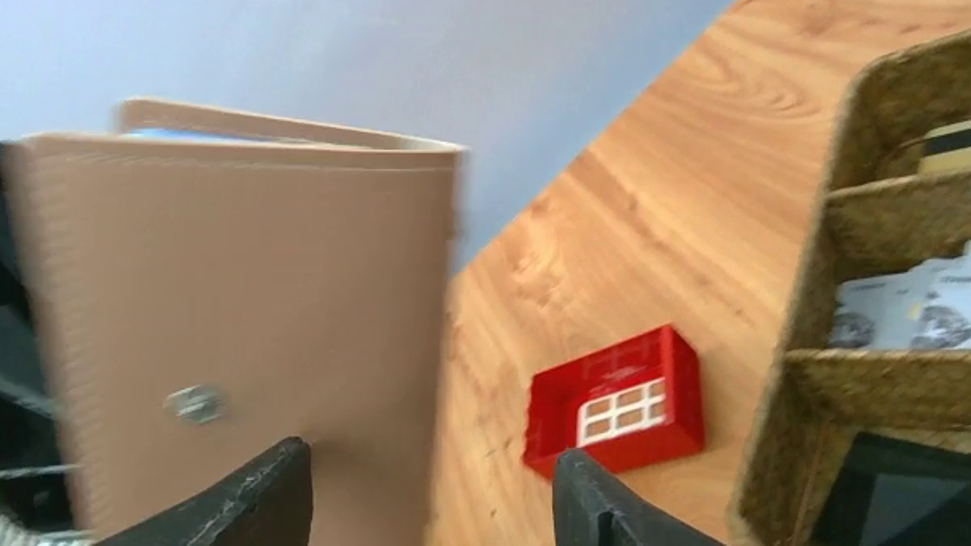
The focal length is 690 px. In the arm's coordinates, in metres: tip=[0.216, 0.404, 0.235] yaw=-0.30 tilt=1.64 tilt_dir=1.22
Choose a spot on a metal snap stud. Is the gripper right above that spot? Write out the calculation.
Metal snap stud: pixel (197, 405)
Where the gripper would land: (430, 454)
Offset right in the picture ≈ -0.023 m
Offset up in the picture ≈ -0.001 m
Picture right, in the arm's axes = (cos(yaw), sin(yaw)) = (cos(-0.30), sin(-0.30)) = (0.955, -0.296)
Picture up, in the arm's axes = (-sin(yaw), cos(yaw)) = (0.296, 0.955)
Move = offset right × picture right + offset up × picture up = -0.023 × (0.955, -0.296) + (-0.001) × (0.296, 0.955) = (-0.022, 0.006) m
Target = tip + move = (0.216, 0.404) + (-0.022, 0.006) = (0.194, 0.410) m
Distance to move = √((-0.022)² + 0.006²) = 0.023 m
Lined up (within 0.02 m)? 0.023 ≥ 0.02, so no
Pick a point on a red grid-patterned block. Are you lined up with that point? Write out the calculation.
Red grid-patterned block: pixel (617, 400)
Where the gripper would land: (430, 454)
Offset right in the picture ≈ -0.050 m, ignoring height (the point only appears right of the landing spot because of the viewpoint)
Offset up in the picture ≈ 0.188 m
Picture right, in the arm's axes = (cos(yaw), sin(yaw)) = (cos(-0.30), sin(-0.30)) = (0.955, -0.296)
Picture up, in the arm's axes = (-sin(yaw), cos(yaw)) = (0.296, 0.955)
Move = offset right × picture right + offset up × picture up = -0.050 × (0.955, -0.296) + 0.188 × (0.296, 0.955) = (0.008, 0.194) m
Target = tip + move = (0.216, 0.404) + (0.008, 0.194) = (0.224, 0.598) m
Distance to move = √(0.008² + 0.194²) = 0.194 m
Lined up (within 0.02 m)? 0.194 ≥ 0.02, so no
